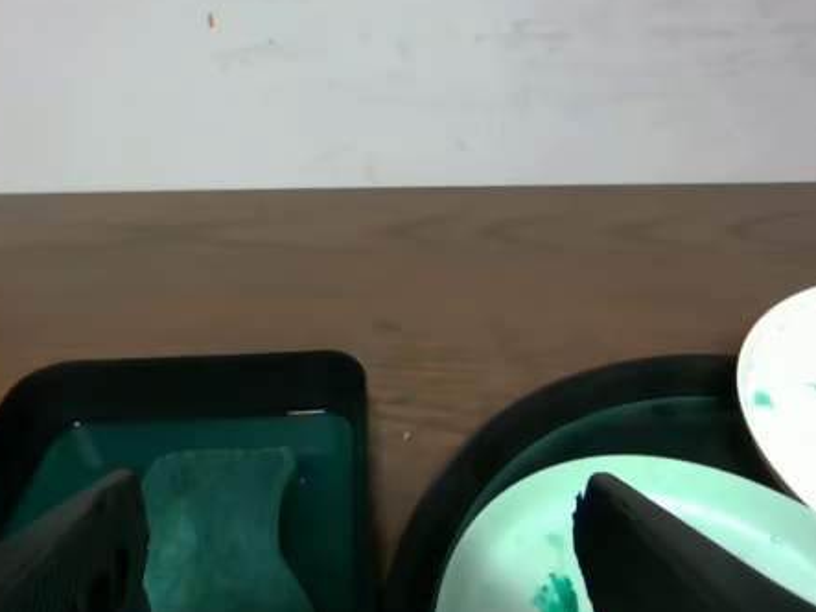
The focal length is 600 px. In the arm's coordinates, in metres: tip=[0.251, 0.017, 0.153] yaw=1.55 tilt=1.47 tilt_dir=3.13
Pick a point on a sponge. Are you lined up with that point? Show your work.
Sponge: at (220, 513)
Going straight down, the gripper lands: below the picture
Offset right in the picture ≈ -0.066 m
Offset up in the picture ≈ 0.106 m
Picture right, in the arm's axes = (cos(yaw), sin(yaw)) = (cos(1.55), sin(1.55)) = (0.021, 1.000)
Picture up, in the arm's axes = (-sin(yaw), cos(yaw)) = (-1.000, 0.021)
Move = offset right · picture right + offset up · picture up = -0.066 · (0.021, 1.000) + 0.106 · (-1.000, 0.021) = (-0.107, -0.064) m
Target = tip + move = (0.251, 0.017) + (-0.107, -0.064) = (0.144, -0.047) m
Length of the move = √((-0.107)² + (-0.064)²) = 0.125 m
Lined up (within 0.02 m)? 0.125 ≥ 0.02, so no
